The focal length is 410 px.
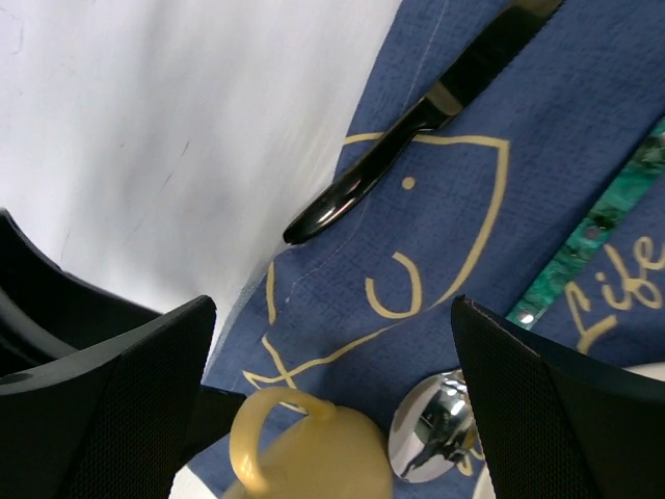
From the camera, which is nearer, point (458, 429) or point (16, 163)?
point (458, 429)

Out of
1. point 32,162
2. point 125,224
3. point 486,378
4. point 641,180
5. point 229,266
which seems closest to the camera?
point 486,378

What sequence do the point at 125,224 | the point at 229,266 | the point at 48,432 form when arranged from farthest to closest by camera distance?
the point at 125,224, the point at 229,266, the point at 48,432

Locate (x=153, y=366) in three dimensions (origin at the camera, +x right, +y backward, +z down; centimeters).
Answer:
(-4.5, -9.8, 2.8)

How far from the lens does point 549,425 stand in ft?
0.267

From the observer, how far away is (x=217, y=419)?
0.583 feet

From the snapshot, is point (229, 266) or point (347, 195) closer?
point (347, 195)

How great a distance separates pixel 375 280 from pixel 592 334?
0.343 feet

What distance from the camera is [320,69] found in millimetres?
216

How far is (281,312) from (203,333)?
0.090 m

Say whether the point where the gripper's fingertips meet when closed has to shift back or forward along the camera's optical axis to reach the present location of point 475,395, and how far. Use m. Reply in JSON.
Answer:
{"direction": "back", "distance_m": 0.026}

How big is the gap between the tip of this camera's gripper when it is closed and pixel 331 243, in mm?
79

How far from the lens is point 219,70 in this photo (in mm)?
239

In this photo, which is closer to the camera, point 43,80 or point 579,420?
point 579,420

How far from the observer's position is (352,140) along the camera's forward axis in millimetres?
215

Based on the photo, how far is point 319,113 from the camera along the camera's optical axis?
222 millimetres

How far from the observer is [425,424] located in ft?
0.700

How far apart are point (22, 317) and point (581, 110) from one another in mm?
223

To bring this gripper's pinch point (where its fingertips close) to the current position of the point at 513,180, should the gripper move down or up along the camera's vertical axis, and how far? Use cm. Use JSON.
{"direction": "up", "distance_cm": 4.9}

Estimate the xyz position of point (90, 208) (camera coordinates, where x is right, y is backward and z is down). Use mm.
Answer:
(-185, -303, -33)

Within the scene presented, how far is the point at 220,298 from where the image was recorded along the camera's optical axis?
27.2 cm

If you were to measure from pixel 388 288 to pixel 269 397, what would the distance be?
0.076 metres

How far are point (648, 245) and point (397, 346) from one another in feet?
0.416

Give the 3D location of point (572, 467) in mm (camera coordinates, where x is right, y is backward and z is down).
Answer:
(43, -73, 39)

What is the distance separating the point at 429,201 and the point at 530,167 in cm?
4.7

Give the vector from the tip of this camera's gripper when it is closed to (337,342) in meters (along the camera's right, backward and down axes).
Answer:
(0.001, -0.072, 0.033)

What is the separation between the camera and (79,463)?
0.071 m
